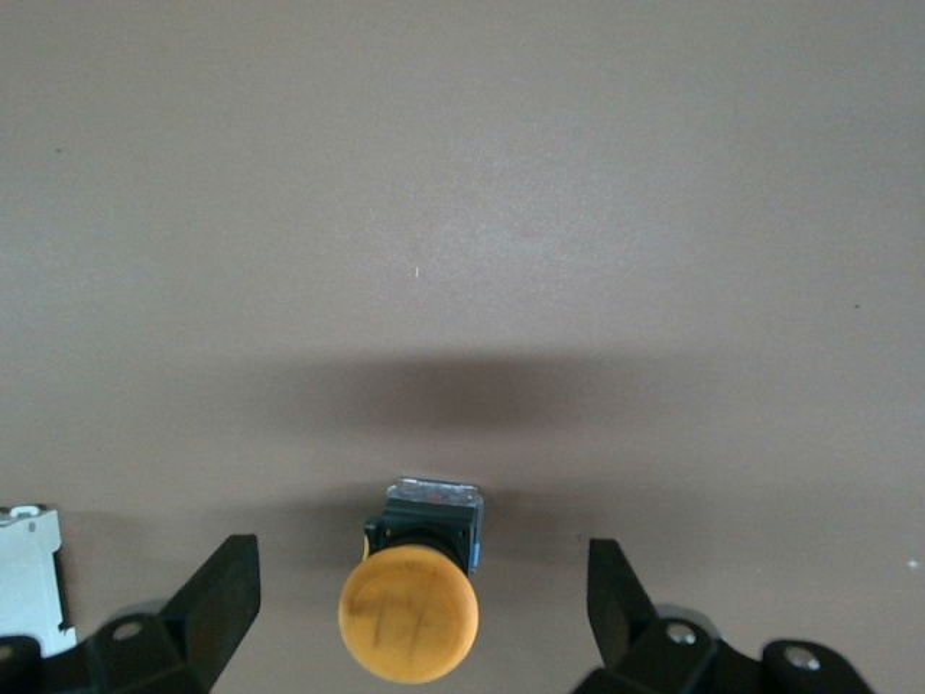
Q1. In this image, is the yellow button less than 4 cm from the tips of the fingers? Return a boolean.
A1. True

